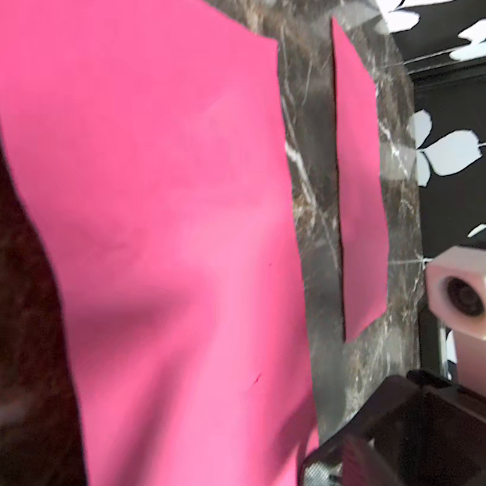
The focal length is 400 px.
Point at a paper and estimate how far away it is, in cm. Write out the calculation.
Pixel: (355, 89)
Endpoints: (357, 51), (368, 325)
Span in pixels = √((368 − 357)² + (325 − 51)²) = 274 px
True span ≈ 21.4 cm
Distance = focal length × true span / span in pixels = 400 × 21.4 / 274 = 31.2 cm
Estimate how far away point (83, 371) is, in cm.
8.4
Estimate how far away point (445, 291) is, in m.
0.181
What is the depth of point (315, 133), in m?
0.234
